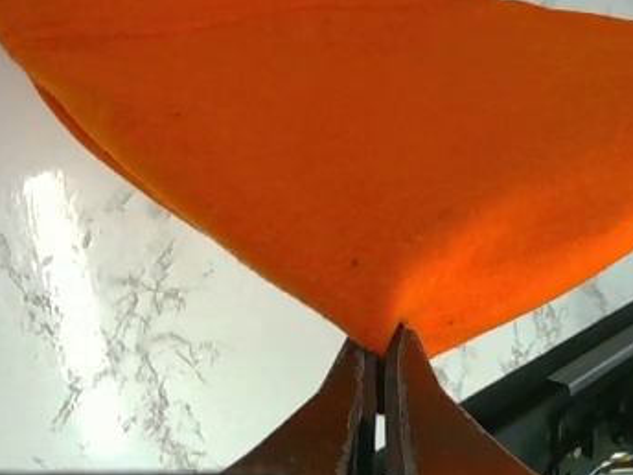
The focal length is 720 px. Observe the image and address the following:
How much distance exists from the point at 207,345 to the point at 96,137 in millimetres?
141

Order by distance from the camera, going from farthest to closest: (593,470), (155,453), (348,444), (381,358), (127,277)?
(593,470)
(155,453)
(127,277)
(381,358)
(348,444)

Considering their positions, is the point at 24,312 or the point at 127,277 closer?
the point at 24,312

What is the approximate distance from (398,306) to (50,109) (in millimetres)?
182

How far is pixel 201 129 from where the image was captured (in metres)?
0.208

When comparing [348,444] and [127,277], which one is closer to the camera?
[348,444]

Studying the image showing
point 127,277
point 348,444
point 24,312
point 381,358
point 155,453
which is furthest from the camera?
point 155,453

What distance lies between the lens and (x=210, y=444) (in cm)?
34.0

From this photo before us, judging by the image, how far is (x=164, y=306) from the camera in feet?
1.029

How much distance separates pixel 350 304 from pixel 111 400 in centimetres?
19.7

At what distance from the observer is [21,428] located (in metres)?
0.287

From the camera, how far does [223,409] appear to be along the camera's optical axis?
34.1cm

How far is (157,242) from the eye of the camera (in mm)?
307

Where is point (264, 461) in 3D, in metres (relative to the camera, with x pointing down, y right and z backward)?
(0.024, -0.006, -0.079)

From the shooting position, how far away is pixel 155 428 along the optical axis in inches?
12.64

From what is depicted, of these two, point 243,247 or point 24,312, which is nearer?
point 243,247

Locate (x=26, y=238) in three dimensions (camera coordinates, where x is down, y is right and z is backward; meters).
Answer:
(0.001, -0.106, -0.276)

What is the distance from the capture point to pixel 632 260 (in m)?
0.547

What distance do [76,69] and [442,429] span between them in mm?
188

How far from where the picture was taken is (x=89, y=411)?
30.2 centimetres

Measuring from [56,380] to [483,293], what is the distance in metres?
0.196

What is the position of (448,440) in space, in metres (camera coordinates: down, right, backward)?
(0.024, 0.016, -0.085)

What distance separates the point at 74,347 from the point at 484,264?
19.3cm
